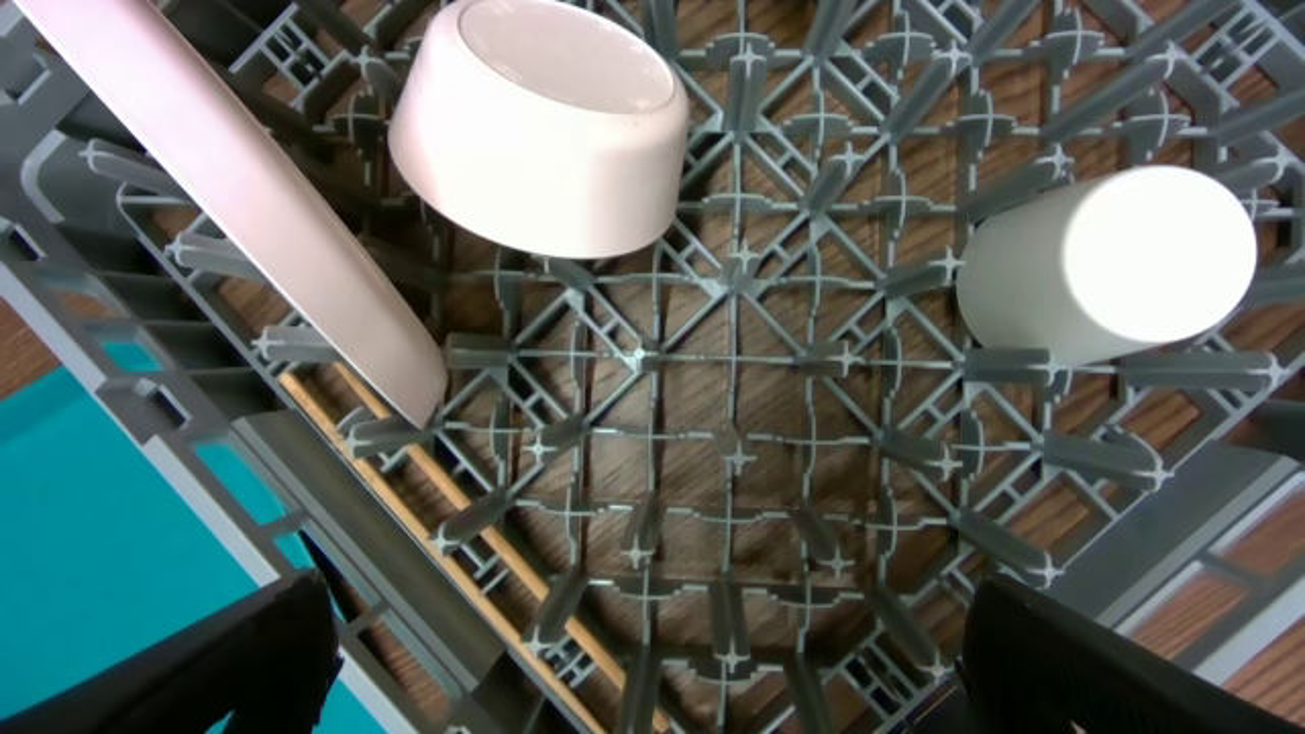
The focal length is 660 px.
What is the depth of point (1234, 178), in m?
0.277
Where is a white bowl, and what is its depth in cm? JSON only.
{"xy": [543, 123], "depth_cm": 21.5}
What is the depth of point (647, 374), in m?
0.331
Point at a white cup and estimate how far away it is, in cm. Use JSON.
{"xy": [1112, 257], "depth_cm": 21.3}
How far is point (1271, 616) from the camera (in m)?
0.232
